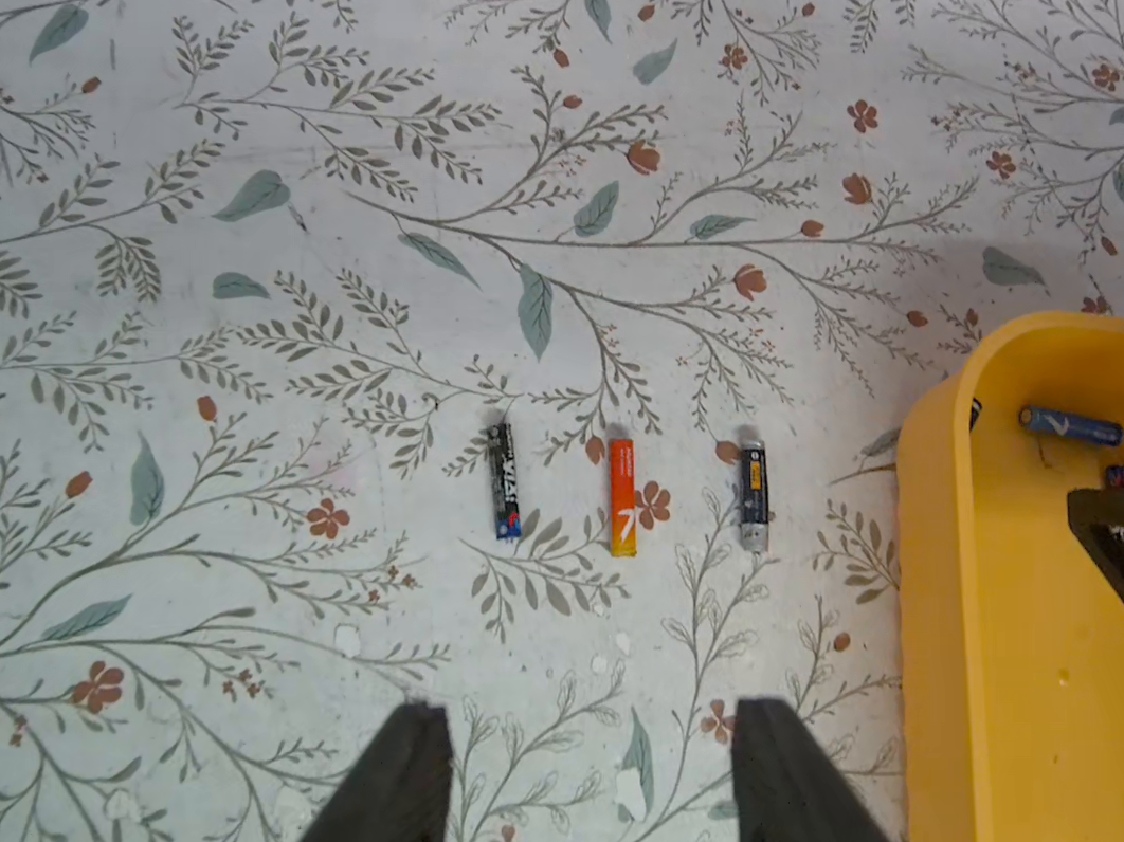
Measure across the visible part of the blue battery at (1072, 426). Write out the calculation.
Actual size ≈ 4.6 cm
Opposite edges: (1018, 416), (1123, 437)
Size in pixels = sqrt((1123 - 1018)^2 + (437 - 416)^2) = 107 px
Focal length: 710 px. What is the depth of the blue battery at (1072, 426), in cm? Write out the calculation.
Distance from the camera = focal length * actual size / size in pixels = 710 * 4.6 / 107 = 30.5 cm
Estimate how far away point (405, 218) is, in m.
0.309
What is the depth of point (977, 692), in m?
0.216
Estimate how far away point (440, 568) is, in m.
0.271
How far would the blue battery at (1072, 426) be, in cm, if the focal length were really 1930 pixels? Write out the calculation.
Distance from the camera = focal length * actual size / size in pixels = 1930 * 4.6 / 107 = 83.0 cm
